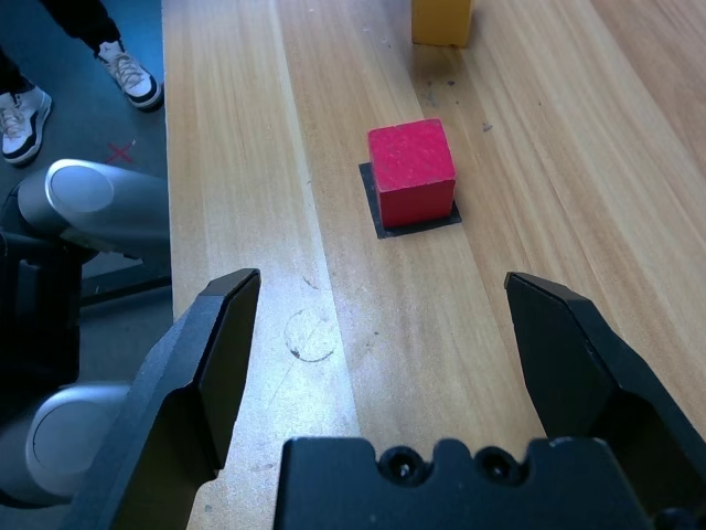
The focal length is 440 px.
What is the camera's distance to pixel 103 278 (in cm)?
109.7

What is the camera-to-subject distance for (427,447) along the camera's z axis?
202mm

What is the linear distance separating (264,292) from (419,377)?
0.097 m

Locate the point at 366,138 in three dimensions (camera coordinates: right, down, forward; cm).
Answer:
(1.4, -8.2, 27.8)

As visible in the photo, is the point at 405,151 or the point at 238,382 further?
the point at 405,151

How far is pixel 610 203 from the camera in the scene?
0.240m

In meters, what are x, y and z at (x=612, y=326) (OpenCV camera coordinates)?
(0.134, 0.031, 0.214)

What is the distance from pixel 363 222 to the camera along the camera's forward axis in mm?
254

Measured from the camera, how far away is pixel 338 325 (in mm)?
231

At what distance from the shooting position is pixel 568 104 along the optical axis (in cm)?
27.0

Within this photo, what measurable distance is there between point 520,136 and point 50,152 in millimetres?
1668

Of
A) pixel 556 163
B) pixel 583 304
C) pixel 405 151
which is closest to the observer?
pixel 583 304

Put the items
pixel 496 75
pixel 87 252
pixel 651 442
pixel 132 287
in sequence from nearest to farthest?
pixel 651 442 → pixel 496 75 → pixel 87 252 → pixel 132 287

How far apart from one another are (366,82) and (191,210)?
0.147 meters

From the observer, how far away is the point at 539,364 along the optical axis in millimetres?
107

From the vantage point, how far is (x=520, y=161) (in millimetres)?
258

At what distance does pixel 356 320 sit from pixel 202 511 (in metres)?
0.117

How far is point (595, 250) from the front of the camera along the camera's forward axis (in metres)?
0.230

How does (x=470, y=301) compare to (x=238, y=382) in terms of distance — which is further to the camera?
(x=470, y=301)

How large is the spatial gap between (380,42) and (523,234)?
6.99 inches

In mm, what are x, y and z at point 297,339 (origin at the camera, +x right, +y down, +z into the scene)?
(-25, 40, 231)

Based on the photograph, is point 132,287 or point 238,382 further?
point 132,287

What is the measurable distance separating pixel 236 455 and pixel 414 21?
0.288 metres
